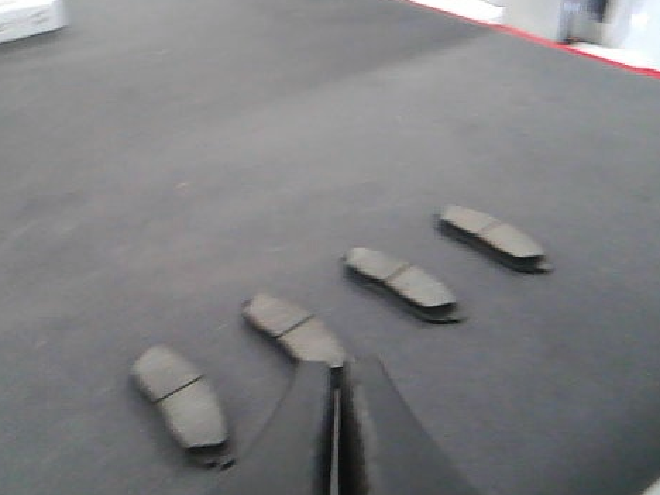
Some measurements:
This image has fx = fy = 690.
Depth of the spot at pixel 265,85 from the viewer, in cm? 92.3 cm
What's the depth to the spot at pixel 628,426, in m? 0.439 m
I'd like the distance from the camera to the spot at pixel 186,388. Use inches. 17.7 in
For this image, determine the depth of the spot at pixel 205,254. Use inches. 23.5 in
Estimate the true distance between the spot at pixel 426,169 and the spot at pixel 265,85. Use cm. 31.1 cm
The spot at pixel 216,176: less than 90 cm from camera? Yes
